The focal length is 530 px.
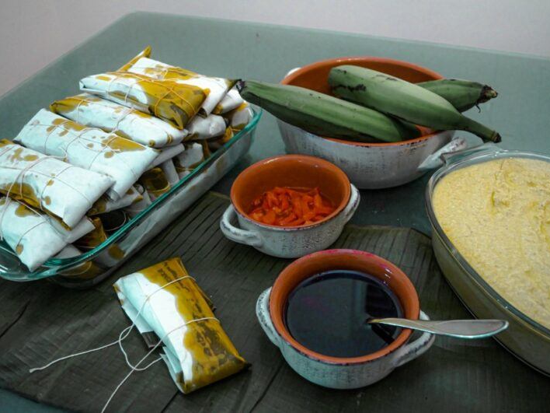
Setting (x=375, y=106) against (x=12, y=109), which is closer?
(x=375, y=106)

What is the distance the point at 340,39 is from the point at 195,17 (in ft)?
1.27

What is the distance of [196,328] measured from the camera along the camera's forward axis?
608 millimetres

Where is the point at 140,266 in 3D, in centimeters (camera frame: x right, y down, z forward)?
(-19, 8, 73)

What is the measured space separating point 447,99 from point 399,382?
43 cm

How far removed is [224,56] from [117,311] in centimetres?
69

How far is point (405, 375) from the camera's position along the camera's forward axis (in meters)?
0.58

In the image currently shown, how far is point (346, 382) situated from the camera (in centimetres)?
53

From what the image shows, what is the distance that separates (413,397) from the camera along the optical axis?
561 mm

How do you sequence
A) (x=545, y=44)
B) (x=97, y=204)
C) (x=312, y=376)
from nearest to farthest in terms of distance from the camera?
(x=312, y=376)
(x=97, y=204)
(x=545, y=44)

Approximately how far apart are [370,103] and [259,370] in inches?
16.9

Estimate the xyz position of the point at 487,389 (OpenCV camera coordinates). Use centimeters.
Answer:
(23, 20, 57)

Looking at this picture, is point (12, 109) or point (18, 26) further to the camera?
point (18, 26)

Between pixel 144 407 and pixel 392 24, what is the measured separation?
1.65 metres

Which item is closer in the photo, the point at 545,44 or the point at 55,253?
the point at 55,253

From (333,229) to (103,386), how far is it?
333 millimetres

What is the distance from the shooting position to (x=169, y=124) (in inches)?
29.4

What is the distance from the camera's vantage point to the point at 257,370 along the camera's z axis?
0.59 m

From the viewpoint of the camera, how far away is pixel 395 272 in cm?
58

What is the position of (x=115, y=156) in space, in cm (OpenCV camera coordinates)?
(-21, -7, 70)

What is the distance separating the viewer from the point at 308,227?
2.14ft

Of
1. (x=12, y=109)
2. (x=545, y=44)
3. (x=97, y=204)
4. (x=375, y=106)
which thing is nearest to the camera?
(x=97, y=204)

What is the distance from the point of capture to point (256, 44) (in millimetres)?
1193
